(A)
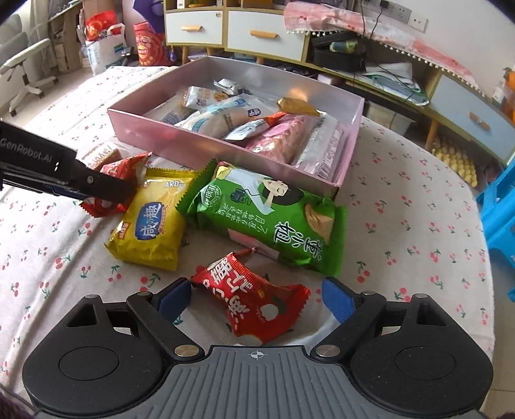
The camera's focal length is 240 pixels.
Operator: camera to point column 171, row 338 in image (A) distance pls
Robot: 6.1 cm.
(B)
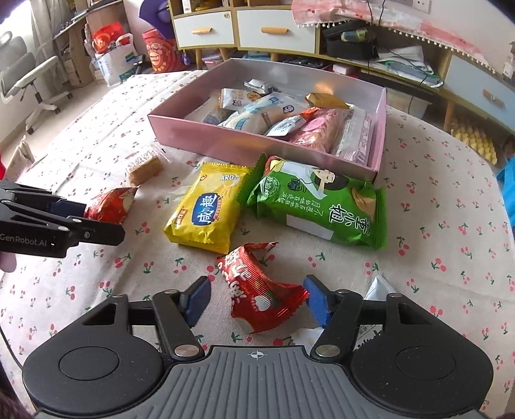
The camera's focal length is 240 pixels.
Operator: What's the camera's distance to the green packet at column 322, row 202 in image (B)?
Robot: 16.5 cm.
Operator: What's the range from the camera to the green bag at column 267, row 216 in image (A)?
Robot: 14.8 cm.
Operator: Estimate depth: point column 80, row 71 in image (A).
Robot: 140.5 cm.
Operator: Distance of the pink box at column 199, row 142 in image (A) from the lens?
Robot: 18.7 cm.
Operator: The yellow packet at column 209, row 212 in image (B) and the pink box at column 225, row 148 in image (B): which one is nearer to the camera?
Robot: The yellow packet.
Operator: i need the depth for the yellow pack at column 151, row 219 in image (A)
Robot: 16.1 cm.
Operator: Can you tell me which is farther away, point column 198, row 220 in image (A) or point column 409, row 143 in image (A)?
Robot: Point column 409, row 143 in image (A).
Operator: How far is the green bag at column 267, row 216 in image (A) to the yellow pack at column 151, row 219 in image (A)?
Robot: 8.4 cm.
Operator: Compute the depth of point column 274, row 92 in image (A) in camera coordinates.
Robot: 31.8 cm.
